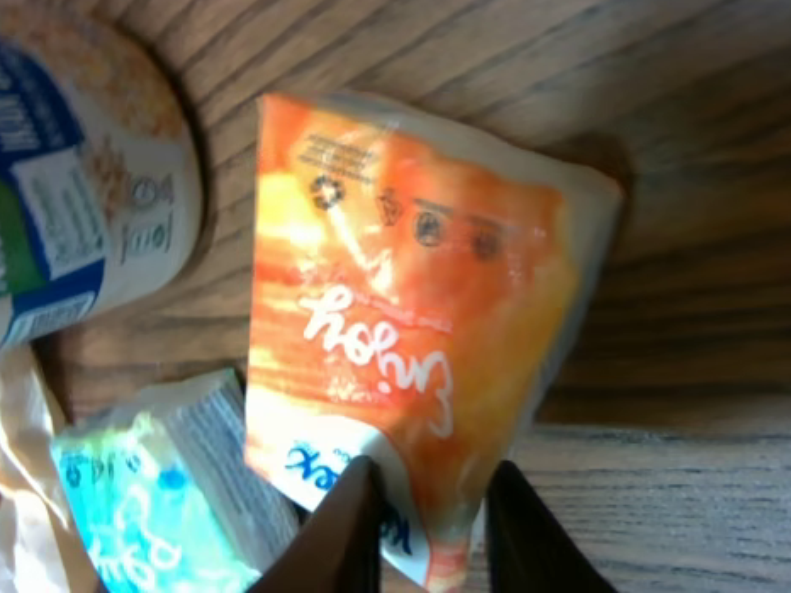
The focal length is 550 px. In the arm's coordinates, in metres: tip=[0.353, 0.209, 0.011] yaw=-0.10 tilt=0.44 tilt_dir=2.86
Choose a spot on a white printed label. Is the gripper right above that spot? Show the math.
White printed label: pixel (55, 187)
Spot straight below the gripper: (447, 487)
Gap right in the image ≈ -0.065 m
Gap up in the image ≈ 0.049 m
Image right, in the arm's axes = (cos(yaw), sin(yaw)) = (cos(-0.10), sin(-0.10)) = (0.995, -0.100)
Image up, in the arm's axes = (-sin(yaw), cos(yaw)) = (0.100, 0.995)
Move = gap right × image right + gap up × image up = -0.065 × (0.995, -0.100) + 0.049 × (0.100, 0.995) = (-0.060, 0.055) m
New position = tip + move = (0.353, 0.209) + (-0.060, 0.055) = (0.293, 0.264) m
Distance to move = √((-0.060)² + 0.055²) = 0.081 m
Lined up (within 0.02 m)? 0.081 ≥ 0.02, so no
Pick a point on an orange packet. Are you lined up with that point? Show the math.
Orange packet: pixel (437, 230)
Spot straight below the gripper: (447, 487)
Gap right in the image ≈ 0.000 m
Gap up in the image ≈ 0.046 m
Image right, in the arm's axes = (cos(yaw), sin(yaw)) = (cos(-0.10), sin(-0.10)) = (0.995, -0.100)
Image up, in the arm's axes = (-sin(yaw), cos(yaw)) = (0.100, 0.995)
Move = gap right × image right + gap up × image up = 0.000 × (0.995, -0.100) + 0.046 × (0.100, 0.995) = (0.005, 0.046) m
New position = tip + move = (0.353, 0.209) + (0.005, 0.046) = (0.358, 0.255) m
Distance to move = √(0.005² + 0.046²) = 0.046 m
Lined up (within 0.02 m)? 0.046 ≥ 0.02, so no
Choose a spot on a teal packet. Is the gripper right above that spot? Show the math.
Teal packet: pixel (187, 524)
Spot straight below the gripper: (447, 487)
Gap right in the image ≈ -0.064 m
Gap up in the image ≈ -0.031 m
Image right, in the arm's axes = (cos(yaw), sin(yaw)) = (cos(-0.10), sin(-0.10)) = (0.995, -0.100)
Image up, in the arm's axes = (-sin(yaw), cos(yaw)) = (0.100, 0.995)
Move = gap right × image right + gap up × image up = -0.064 × (0.995, -0.100) + (-0.031) × (0.100, 0.995) = (-0.067, -0.024) m
New position = tip + move = (0.353, 0.209) + (-0.067, -0.024) = (0.286, 0.185) m
Distance to move = √((-0.067)² + (-0.024)²) = 0.071 m
Lined up (within 0.02 m)? 0.071 ≥ 0.02, so no
